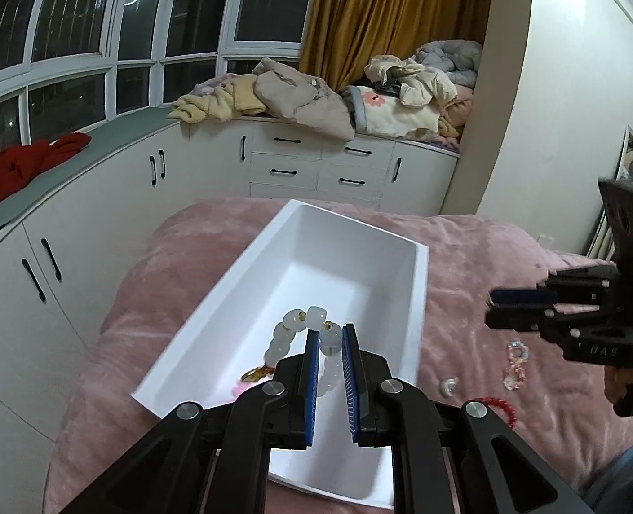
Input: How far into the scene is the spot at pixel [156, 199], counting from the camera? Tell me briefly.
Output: 104.9 centimetres, roughly.
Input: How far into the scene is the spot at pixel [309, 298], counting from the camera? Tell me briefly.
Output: 36.2 centimetres, roughly.
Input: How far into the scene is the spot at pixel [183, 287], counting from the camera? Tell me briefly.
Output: 33.6 centimetres, roughly.
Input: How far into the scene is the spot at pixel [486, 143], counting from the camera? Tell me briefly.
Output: 102.0 centimetres, roughly.
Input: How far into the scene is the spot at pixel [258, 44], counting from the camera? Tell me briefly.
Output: 138.9 centimetres, roughly.
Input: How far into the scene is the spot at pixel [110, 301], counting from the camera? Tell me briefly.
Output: 77.4 centimetres, roughly.
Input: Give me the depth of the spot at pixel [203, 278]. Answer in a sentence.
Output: The depth is 35.0 centimetres.
